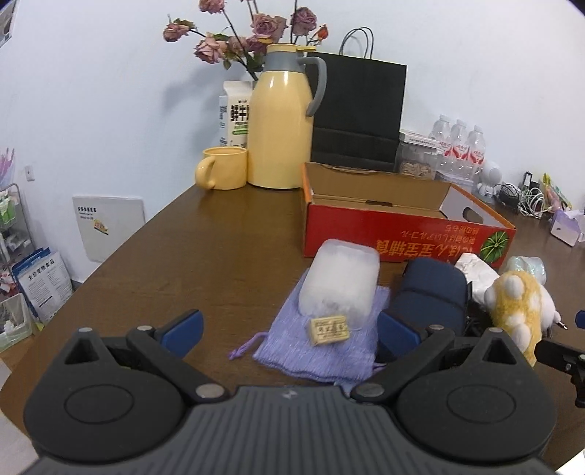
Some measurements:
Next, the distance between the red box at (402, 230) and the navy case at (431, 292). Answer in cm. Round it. 11
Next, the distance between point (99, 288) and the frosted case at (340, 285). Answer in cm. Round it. 26
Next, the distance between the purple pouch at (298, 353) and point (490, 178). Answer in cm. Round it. 83
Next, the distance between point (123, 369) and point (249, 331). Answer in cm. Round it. 17
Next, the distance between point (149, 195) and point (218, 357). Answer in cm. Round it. 87
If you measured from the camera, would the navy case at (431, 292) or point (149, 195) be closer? navy case at (431, 292)
